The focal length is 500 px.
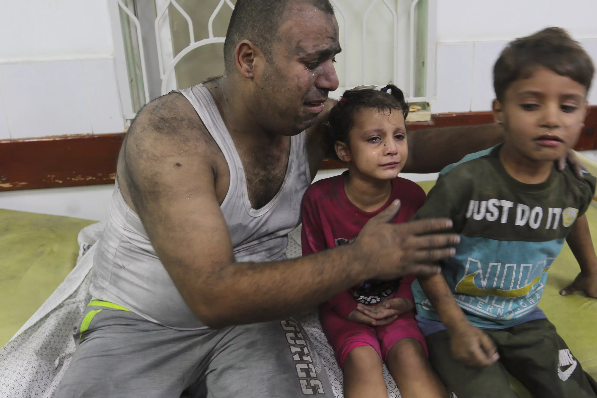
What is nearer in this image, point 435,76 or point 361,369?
point 361,369

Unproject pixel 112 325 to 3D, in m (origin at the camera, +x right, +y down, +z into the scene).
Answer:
(-0.46, 0.31, 1.28)

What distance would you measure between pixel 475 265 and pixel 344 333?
14.5 inches

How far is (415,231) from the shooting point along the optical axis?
3.33ft

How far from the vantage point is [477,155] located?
1.18 meters

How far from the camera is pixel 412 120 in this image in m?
2.18

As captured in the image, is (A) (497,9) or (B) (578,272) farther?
(A) (497,9)

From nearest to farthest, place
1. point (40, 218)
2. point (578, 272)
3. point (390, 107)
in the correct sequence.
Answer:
1. point (390, 107)
2. point (578, 272)
3. point (40, 218)

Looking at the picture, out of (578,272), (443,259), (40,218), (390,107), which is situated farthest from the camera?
(40,218)

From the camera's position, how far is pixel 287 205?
1371mm

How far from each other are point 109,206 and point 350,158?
130cm

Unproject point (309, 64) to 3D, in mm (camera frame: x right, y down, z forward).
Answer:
(25, -305, 1115)

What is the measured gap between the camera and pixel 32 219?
6.65ft

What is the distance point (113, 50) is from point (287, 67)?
1.16 meters

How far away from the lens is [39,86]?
200cm

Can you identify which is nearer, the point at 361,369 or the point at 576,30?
the point at 361,369

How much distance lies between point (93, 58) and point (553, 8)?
1.94 metres

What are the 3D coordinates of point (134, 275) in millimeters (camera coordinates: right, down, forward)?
(-411, 191, 1288)

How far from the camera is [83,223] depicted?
2.06 m

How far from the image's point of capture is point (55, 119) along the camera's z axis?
2056mm

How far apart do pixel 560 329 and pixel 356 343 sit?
1.84 feet

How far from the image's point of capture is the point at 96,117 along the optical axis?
6.78 feet

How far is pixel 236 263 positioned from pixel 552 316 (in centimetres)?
91
